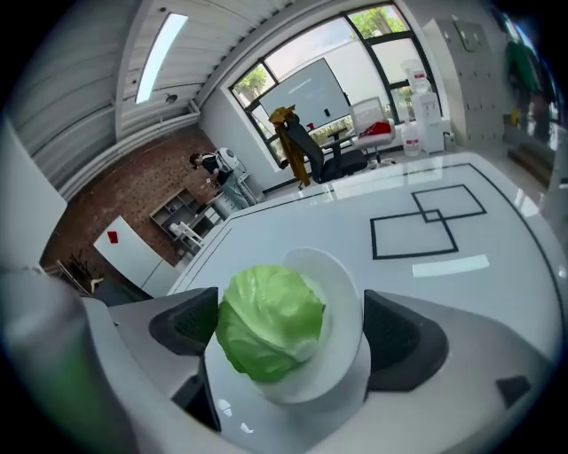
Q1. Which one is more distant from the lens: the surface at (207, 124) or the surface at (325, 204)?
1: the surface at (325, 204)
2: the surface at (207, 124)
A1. 2

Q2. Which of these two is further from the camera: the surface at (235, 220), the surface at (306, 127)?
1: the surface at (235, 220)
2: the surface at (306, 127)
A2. 2

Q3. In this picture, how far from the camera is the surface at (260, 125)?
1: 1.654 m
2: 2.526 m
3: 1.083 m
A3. 2

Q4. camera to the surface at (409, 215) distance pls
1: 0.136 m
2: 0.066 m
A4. 1

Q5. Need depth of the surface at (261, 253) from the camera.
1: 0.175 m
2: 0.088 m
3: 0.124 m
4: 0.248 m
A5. 4

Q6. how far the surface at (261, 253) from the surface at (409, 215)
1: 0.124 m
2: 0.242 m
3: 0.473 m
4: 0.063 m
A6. 2

